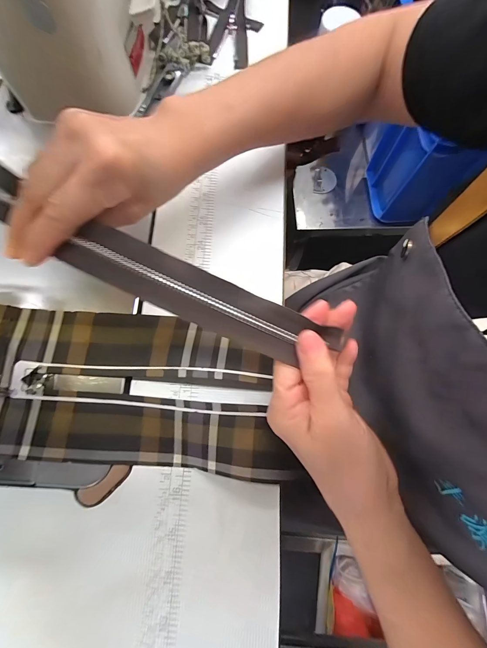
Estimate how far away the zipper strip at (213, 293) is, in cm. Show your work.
Endpoints: (77, 233), (338, 350)
Physical size ≈ 17.5 cm
Size in pixels = sqrt((338 - 77)^2 + (350 - 233)^2) = 286 px
Focal length ≈ 290 px
Depth = focal length * physical size / size in pixels = 290 * 17.5 / 286 = 17.7 cm
